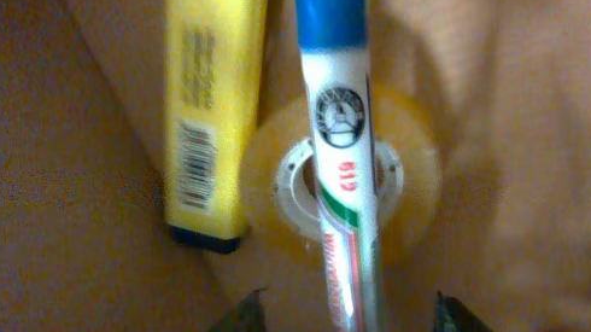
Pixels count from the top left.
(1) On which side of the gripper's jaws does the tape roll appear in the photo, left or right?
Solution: Left
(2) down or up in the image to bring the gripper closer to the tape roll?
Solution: Up
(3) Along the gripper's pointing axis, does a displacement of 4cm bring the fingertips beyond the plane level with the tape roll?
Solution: Yep
